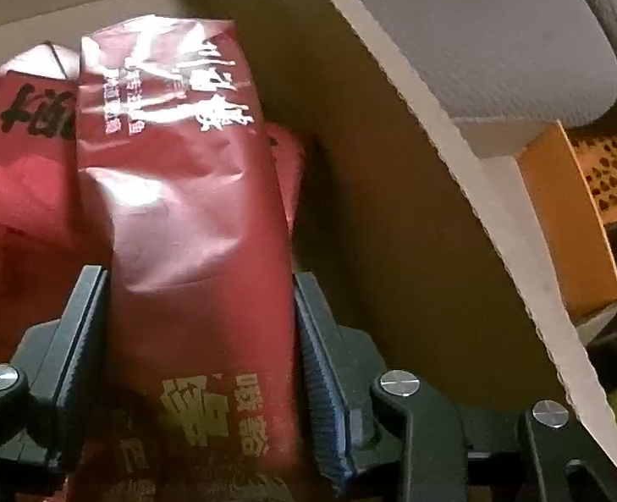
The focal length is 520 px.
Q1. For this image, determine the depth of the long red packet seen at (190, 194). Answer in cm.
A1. 11.5 centimeters.

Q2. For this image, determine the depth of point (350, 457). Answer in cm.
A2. 7.9 centimeters.

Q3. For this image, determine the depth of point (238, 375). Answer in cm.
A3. 10.5 centimeters.

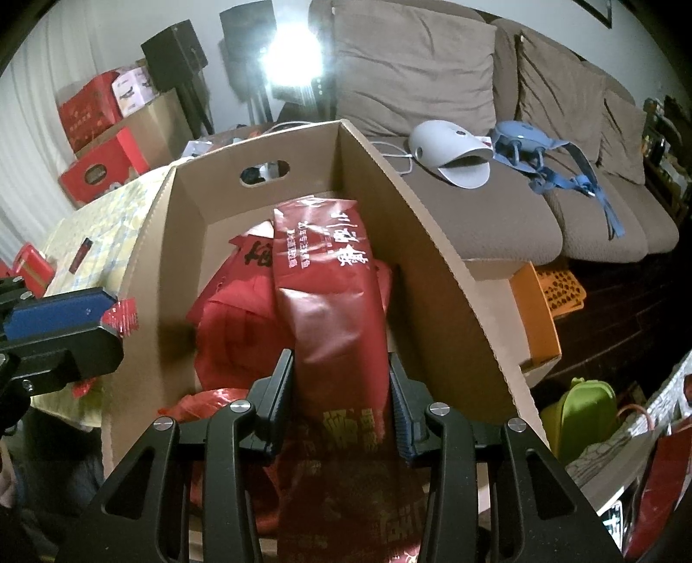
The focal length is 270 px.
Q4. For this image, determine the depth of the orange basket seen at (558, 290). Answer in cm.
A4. 67.1 centimeters.

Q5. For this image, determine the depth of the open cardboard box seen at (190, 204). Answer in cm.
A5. 31.1 centimeters.

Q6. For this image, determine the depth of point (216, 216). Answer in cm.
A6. 35.6 centimeters.

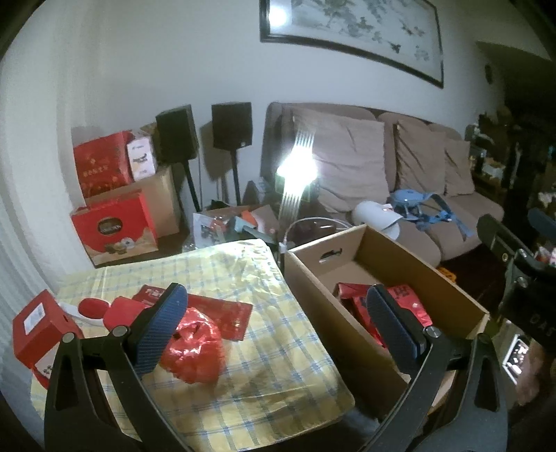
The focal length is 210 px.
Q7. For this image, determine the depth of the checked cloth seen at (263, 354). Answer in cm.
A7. 26.7 centimeters.

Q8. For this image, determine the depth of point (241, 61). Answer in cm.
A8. 88.1 centimeters.

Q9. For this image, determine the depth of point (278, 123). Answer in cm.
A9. 103.9 centimeters.

